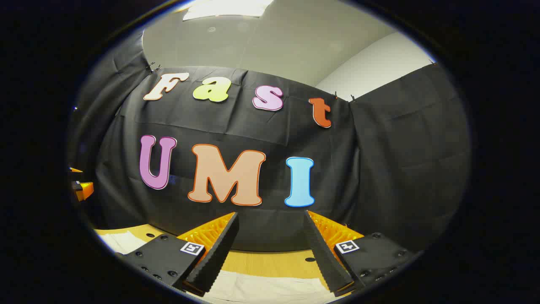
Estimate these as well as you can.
> 100 centimeters: is the point at (328, 69) farther than that from the camera?
yes
> 30 centimeters: is the point at (200, 209) farther than that from the camera?
yes
> 40 centimeters: is the point at (339, 145) farther than that from the camera?
yes
